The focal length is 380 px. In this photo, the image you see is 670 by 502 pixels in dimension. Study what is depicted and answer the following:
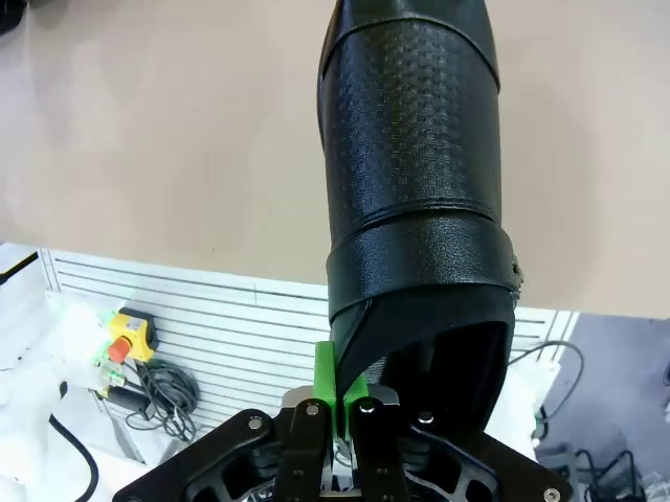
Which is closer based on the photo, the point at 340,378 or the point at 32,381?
the point at 340,378

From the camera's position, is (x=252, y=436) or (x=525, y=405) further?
(x=525, y=405)

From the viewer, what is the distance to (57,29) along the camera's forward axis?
310mm

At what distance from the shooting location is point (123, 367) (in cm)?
70.2

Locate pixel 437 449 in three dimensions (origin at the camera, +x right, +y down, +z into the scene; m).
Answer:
(0.030, 0.055, 0.097)

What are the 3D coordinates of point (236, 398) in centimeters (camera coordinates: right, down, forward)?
(-20.2, 29.1, 73.7)

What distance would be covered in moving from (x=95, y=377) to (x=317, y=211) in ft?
2.061

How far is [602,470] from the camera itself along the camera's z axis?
1687 mm

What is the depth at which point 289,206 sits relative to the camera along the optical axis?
379 mm

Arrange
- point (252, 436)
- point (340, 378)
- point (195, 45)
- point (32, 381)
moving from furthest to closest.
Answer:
point (32, 381)
point (195, 45)
point (340, 378)
point (252, 436)

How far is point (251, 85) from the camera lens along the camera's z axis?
32.7 centimetres

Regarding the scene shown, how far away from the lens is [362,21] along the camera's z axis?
0.130 metres

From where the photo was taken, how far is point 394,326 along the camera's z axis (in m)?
0.114

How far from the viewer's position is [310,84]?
32.1cm

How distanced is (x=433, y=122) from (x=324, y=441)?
0.349 ft

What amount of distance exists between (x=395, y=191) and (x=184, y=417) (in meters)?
0.813

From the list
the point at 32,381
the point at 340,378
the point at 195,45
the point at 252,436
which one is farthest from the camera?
the point at 32,381

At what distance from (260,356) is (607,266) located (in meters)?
0.568

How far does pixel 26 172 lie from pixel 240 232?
1.153ft

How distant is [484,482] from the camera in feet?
0.275

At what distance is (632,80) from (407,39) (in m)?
0.312

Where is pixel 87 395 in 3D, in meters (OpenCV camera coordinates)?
(-0.679, 0.379, 0.849)

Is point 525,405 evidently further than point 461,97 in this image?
Yes
